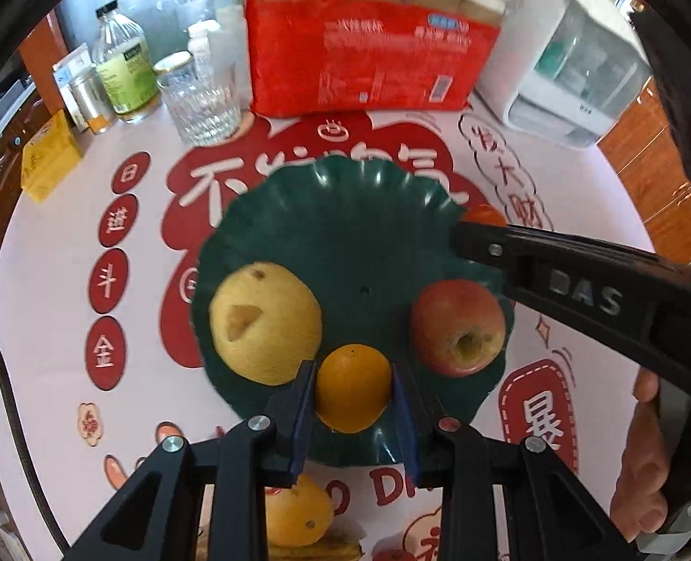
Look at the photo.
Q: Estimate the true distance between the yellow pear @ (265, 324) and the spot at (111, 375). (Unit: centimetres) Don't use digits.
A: seventeen centimetres
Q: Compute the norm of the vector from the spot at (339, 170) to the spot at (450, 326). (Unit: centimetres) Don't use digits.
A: sixteen centimetres
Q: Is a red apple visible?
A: yes
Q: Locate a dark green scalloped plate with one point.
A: (351, 223)
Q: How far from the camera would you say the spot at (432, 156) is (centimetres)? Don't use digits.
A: twenty-nine centimetres
